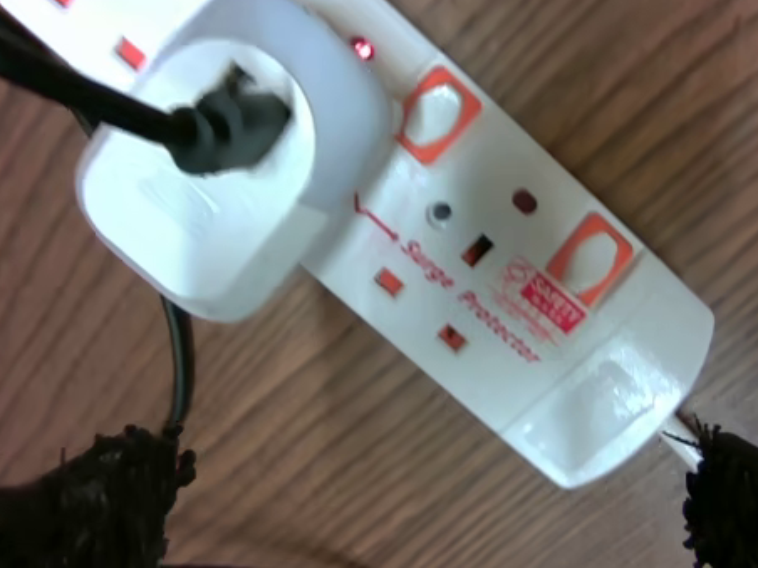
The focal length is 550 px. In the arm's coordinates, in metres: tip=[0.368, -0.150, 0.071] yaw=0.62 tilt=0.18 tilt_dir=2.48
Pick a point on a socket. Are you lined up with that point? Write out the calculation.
Socket: pixel (493, 284)
Going straight down, the gripper lands at: (451, 346)
Offset right in the picture ~ 0.010 m
Offset up in the picture ~ 0.017 m
Picture right, in the arm's axes = (cos(yaw), sin(yaw)) = (cos(0.62), sin(0.62)) = (0.814, 0.581)
Picture up, in the arm's axes = (-sin(yaw), cos(yaw)) = (-0.581, 0.814)
Move = offset right * picture right + offset up * picture up = 0.010 * (0.814, 0.581) + 0.017 * (-0.581, 0.814) = (-0.002, 0.020) m
Target = tip + move = (0.368, -0.150) + (-0.002, 0.020) = (0.366, -0.130) m
Distance to move = sqrt((-0.002)**2 + 0.020**2) = 0.02010 m
Lined up (within 0.02 m)? 0.02010 >= 0.02, so no
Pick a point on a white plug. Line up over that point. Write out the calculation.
White plug: pixel (207, 230)
Going straight down, the gripper lands at: (451, 346)
Offset right in the picture ~ -0.049 m
Offset up in the picture ~ 0.036 m
Picture right, in the arm's axes = (cos(yaw), sin(yaw)) = (cos(0.62), sin(0.62)) = (0.814, 0.581)
Picture up, in the arm's axes = (-sin(yaw), cos(yaw)) = (-0.581, 0.814)
Move = offset right * picture right + offset up * picture up = -0.049 * (0.814, 0.581) + 0.036 * (-0.581, 0.814) = (-0.061, 0.001) m
Target = tip + move = (0.368, -0.150) + (-0.061, 0.001) = (0.307, -0.149) m
Distance to move = sqrt((-0.061)**2 + 0.001**2) = 0.061 m
Already lined up (within 0.02 m)? 0.061 >= 0.02, so no
